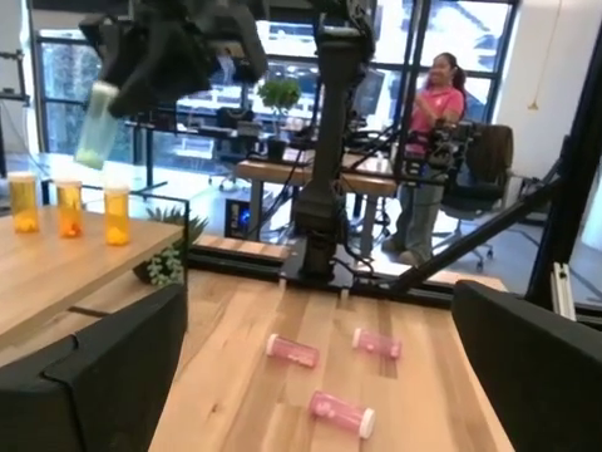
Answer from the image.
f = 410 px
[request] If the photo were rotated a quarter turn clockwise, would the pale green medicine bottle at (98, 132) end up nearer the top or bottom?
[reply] top
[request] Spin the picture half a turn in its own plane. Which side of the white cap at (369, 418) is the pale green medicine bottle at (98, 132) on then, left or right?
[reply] right
